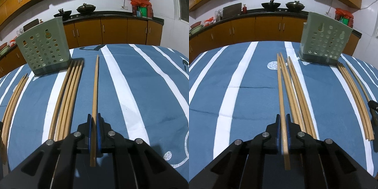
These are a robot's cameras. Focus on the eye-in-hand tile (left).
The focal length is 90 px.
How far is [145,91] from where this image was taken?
156 millimetres

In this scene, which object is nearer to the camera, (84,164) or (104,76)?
(84,164)

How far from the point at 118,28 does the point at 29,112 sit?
1482mm

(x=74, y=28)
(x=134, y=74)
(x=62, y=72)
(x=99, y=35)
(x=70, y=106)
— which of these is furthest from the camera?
(x=99, y=35)

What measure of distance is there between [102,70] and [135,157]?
194 mm

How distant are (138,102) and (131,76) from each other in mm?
72

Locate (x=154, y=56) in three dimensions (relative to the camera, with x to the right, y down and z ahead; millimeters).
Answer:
(222, -138, 253)

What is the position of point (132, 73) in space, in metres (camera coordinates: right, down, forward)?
(0.091, -0.051, 0.196)

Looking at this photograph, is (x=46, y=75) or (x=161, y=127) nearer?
(x=161, y=127)

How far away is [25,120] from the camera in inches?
5.52

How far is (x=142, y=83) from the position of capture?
170mm

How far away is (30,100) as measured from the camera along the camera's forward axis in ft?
0.574

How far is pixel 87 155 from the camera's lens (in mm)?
99

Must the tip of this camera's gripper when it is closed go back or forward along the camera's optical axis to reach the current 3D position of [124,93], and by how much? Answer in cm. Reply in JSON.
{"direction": "forward", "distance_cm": 3.1}

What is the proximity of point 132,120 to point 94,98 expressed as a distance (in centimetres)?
7.4

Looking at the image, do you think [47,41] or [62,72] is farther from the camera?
[62,72]

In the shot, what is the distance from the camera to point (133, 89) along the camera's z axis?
0.162 metres

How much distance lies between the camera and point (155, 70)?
199mm

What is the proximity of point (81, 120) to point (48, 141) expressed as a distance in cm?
7.8

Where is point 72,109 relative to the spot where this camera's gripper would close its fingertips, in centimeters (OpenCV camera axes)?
(-3.7, -1.1, 1.6)

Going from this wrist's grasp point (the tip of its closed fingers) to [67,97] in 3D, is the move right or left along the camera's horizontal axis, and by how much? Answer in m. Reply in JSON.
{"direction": "left", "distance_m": 0.050}

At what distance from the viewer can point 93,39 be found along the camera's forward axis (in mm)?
1194

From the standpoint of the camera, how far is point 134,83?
0.172 metres

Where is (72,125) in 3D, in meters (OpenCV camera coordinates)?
(-0.035, 0.048, 0.130)

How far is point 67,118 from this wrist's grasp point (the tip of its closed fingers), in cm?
4.3

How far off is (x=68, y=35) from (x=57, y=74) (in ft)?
4.061

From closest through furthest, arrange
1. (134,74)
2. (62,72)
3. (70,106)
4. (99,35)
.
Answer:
(70,106) < (134,74) < (62,72) < (99,35)
